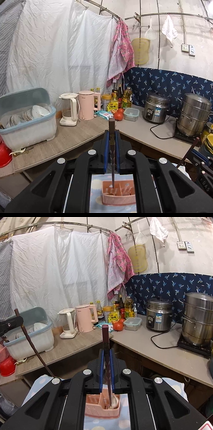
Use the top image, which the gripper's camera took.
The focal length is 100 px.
**Question:** Check whether the distance from the camera to the spot at (29, 114) is below 200 millimetres.
**Answer:** no

**Question:** Can you tell how far the worktop near (72, 136) is from the camera? Tell me briefly.
**Answer:** 631 millimetres or so.

**Question:** Distance of the spot at (96, 53) relative to the worktop near (72, 136)? Tell me briefly.
**Answer:** It comes to 821 millimetres.

**Question:** Determine the distance from the spot at (160, 150) to the spot at (121, 34). Tell me briefly.
**Answer:** That's roughly 1332 millimetres.

**Question:** What's the spatial distance between the spot at (106, 58) and the spot at (29, 114)? Tell me briefly.
**Answer:** The distance is about 934 millimetres.

